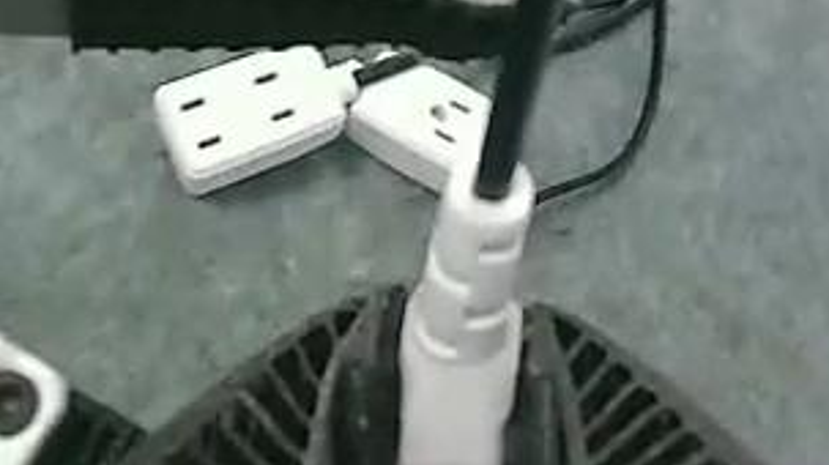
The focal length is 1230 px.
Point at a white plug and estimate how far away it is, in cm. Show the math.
Pixel: (233, 118)
Edge pixels: (165, 145), (354, 82)
Size in pixels = √((354 - 165)² + (145 - 82)²) = 199 px
Actual size ≈ 5.6 cm
Distance = focal length × actual size / size in pixels = 1230 × 5.6 / 199 = 34.6 cm
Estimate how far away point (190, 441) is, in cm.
10.0
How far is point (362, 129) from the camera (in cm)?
36.5
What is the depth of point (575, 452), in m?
0.106
